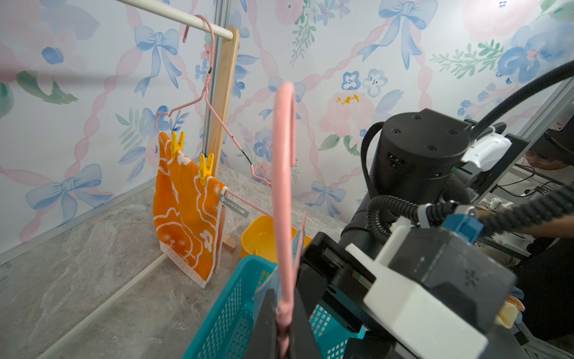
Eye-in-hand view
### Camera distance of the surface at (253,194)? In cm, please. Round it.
77 cm

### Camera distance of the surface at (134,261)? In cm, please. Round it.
45 cm

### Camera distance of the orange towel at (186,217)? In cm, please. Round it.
45 cm

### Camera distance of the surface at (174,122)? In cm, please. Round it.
70 cm

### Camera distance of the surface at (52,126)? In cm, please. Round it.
40 cm

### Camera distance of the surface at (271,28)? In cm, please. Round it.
68 cm

